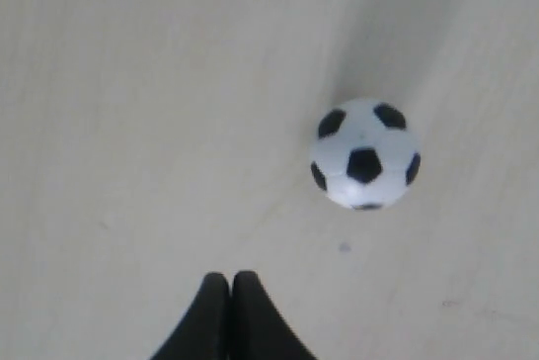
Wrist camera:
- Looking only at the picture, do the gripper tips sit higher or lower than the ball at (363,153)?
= lower
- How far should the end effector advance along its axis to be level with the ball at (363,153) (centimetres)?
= 3.2
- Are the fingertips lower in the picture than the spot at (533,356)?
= no
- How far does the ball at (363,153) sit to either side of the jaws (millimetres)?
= right by 38
